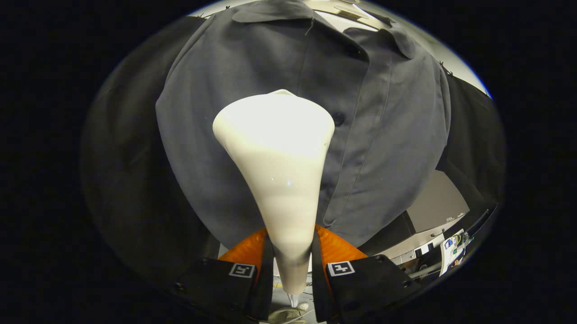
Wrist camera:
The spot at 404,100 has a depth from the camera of 13.2 cm.
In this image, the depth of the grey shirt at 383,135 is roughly 15.9 cm.
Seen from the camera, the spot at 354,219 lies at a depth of 25.9 cm.
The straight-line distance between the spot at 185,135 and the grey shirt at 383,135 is 25.9 cm.
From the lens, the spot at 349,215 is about 25.0 cm away.
